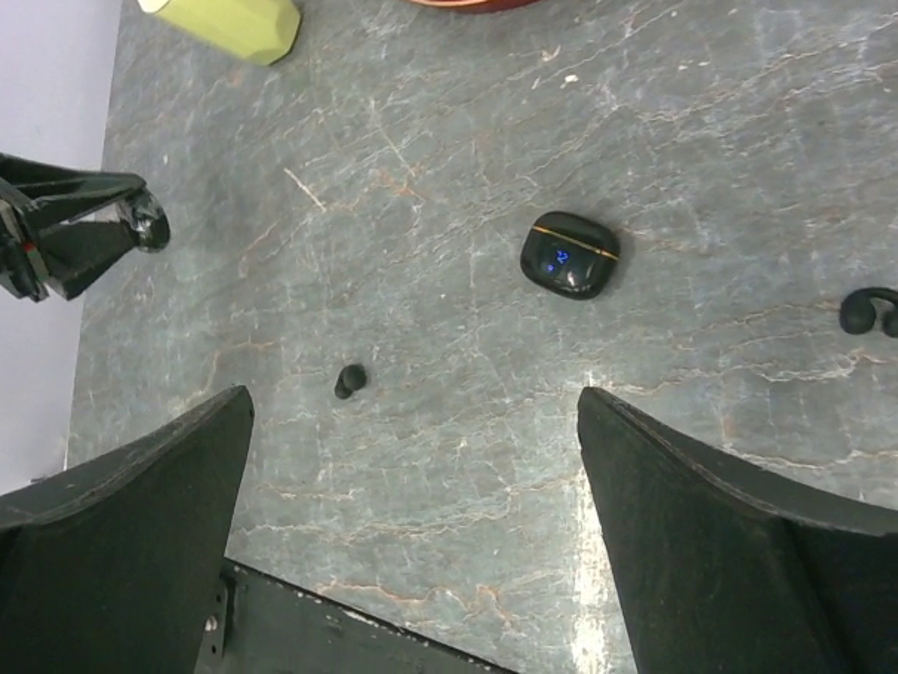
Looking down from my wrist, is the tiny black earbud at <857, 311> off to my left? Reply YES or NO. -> NO.
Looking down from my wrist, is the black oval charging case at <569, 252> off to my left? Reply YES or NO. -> NO.
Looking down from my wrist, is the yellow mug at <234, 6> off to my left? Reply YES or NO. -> YES.
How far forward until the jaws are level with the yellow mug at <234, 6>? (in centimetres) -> About 39.6 cm along the axis.
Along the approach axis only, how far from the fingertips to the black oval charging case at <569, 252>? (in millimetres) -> Something like 150 mm.
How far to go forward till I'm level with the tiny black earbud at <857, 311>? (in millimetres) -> 81 mm in the pointing direction.
